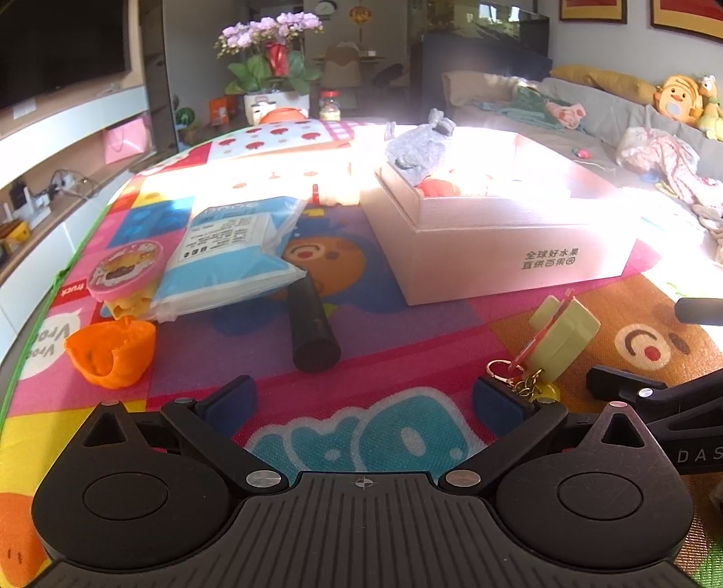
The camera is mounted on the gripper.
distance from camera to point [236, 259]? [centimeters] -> Approximately 17.2 cm
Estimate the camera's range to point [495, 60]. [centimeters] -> Approximately 172.8 cm
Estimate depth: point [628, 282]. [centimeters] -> Approximately 22.2 cm
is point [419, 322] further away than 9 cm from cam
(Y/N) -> Y
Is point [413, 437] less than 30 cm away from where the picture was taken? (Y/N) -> Y
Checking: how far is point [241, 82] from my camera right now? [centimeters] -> Approximately 102.6 cm
